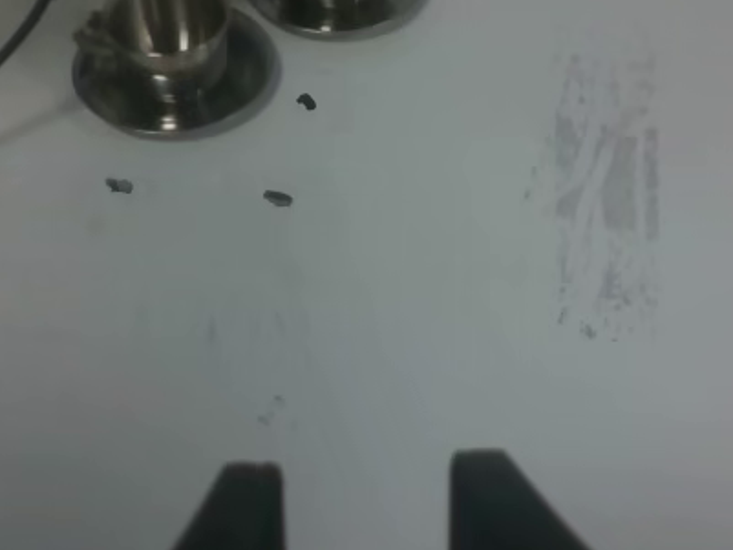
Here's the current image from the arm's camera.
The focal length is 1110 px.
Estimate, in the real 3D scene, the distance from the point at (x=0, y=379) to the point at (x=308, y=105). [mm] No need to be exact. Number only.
189

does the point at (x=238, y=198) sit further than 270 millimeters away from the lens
Yes.

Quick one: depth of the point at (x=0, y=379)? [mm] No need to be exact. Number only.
420

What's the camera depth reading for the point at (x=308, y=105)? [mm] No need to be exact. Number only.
517

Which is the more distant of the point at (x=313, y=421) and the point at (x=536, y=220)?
point at (x=536, y=220)

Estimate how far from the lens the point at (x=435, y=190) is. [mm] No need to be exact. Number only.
485

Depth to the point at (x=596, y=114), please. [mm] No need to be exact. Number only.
517

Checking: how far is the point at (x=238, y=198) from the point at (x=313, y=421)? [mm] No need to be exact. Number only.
116

